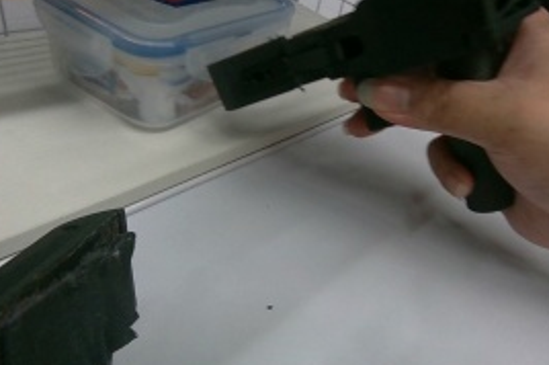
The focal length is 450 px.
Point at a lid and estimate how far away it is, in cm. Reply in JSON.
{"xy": [162, 9], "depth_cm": 22.0}
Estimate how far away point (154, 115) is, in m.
0.225
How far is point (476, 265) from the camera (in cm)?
23.3
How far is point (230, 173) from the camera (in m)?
0.243
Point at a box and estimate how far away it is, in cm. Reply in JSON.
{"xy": [140, 23], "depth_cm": 20.5}
